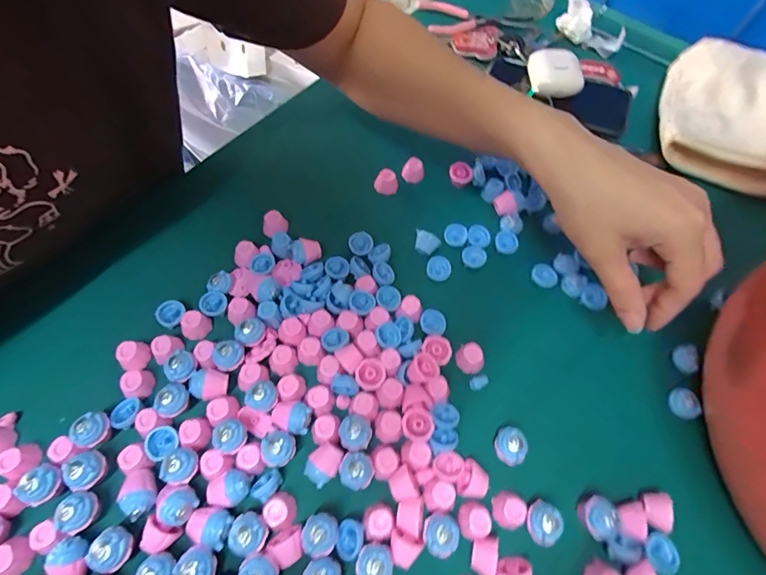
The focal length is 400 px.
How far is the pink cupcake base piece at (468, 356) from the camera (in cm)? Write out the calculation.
Opposite edges: (469, 341), (469, 374)
True span: about 2.3 cm
Span in pixels = 374 - 341 = 33 px
Distance from the camera = focal length * true span / span in pixels = 400 * 2.3 / 33 = 27.9 cm
